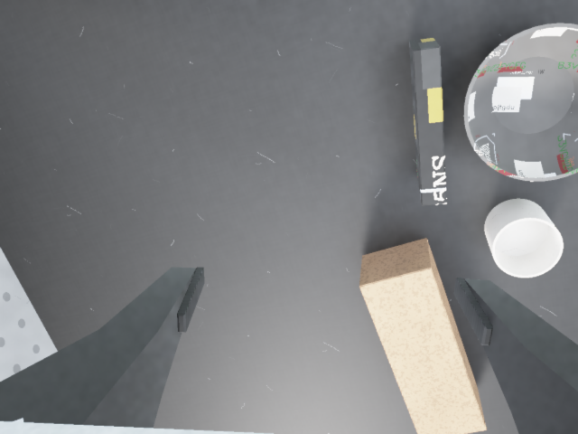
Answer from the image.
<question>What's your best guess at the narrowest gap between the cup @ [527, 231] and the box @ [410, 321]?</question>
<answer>around 4 centimetres</answer>
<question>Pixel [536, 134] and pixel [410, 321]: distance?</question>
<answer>around 16 centimetres</answer>
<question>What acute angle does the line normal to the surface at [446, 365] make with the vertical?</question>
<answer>around 0°</answer>
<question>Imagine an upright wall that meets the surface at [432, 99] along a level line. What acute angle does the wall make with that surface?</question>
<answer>around 90°</answer>
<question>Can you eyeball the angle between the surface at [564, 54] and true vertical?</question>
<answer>around 41°</answer>
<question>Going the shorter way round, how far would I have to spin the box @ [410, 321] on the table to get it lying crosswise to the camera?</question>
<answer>around 68°</answer>
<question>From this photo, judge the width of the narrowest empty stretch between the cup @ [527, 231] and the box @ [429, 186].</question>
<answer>around 5 centimetres</answer>
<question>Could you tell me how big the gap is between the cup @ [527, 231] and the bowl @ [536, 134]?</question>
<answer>around 3 centimetres</answer>
